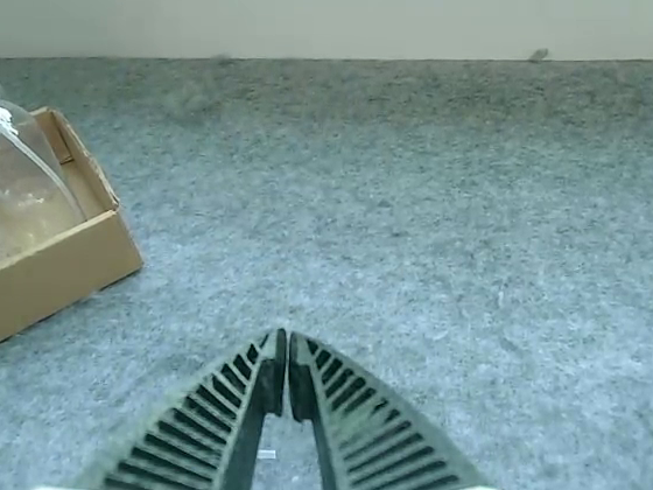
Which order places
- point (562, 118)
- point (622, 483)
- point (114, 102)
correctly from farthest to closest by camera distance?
point (114, 102)
point (562, 118)
point (622, 483)

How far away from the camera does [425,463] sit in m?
0.084

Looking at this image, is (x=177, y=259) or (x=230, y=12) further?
(x=230, y=12)

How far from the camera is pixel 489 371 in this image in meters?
0.221

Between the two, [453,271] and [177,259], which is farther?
[177,259]

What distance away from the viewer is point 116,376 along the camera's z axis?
241mm

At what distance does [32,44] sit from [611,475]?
0.590m

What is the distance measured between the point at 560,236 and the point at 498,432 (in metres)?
0.116

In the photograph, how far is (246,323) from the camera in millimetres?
254

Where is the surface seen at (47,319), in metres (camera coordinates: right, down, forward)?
(-0.143, 0.038, 0.271)

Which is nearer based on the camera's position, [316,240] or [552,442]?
[552,442]

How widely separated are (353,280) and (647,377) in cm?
13.2

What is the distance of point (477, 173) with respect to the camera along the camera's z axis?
315 mm

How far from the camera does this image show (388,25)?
41.7cm

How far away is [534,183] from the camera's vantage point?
0.991ft

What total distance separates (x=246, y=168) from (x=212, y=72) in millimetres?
155

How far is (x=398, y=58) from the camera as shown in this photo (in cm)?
43.3

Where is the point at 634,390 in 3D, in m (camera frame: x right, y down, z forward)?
(0.121, 0.057, 0.207)

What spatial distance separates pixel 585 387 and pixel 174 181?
0.866ft

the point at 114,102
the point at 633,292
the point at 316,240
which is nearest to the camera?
the point at 633,292

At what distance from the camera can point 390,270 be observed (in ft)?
0.878

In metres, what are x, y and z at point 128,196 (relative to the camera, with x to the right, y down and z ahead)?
(-0.128, -0.031, 0.340)
